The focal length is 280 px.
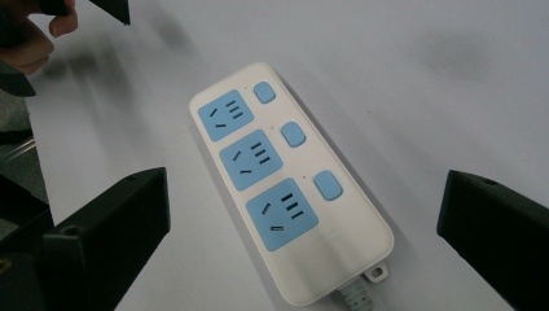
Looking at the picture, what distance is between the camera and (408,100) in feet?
0.712

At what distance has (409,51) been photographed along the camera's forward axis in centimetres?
23.6

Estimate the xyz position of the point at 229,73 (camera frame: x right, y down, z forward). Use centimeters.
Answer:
(-4.1, -7.6, 26.2)

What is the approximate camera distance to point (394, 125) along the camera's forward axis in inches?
8.29

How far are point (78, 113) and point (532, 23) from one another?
1.341 ft

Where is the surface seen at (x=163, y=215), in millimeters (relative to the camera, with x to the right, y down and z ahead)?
(-35, 19, 88)

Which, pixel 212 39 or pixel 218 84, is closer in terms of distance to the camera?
pixel 218 84

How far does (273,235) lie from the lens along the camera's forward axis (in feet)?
0.537

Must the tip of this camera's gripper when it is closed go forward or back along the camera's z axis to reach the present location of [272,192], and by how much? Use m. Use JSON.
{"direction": "forward", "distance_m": 0.062}

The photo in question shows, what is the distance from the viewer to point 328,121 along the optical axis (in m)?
0.222

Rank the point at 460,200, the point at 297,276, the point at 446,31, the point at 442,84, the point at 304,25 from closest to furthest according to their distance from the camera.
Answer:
the point at 460,200
the point at 297,276
the point at 442,84
the point at 446,31
the point at 304,25

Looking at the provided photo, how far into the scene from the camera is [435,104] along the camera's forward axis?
0.212 meters

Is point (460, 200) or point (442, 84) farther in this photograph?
point (442, 84)

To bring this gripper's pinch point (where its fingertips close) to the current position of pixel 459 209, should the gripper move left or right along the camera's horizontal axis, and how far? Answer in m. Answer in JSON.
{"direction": "right", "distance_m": 0.047}

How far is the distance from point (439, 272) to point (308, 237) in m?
0.082

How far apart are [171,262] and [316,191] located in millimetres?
115

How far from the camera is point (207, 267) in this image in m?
0.192

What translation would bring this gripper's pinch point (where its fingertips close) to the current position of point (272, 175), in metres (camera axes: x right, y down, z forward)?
(-0.010, 0.006, 0.067)

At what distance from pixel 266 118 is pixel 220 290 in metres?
0.119

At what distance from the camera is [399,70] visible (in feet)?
0.755

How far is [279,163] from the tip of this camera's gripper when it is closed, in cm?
6.9

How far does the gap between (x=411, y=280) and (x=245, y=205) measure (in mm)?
109

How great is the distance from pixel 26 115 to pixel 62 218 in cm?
149.3

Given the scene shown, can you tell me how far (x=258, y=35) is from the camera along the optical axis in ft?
0.904

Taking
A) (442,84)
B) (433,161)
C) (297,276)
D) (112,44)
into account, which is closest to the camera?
(297,276)

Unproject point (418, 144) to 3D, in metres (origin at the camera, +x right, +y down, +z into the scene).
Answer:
(0.104, -0.008, 0.201)
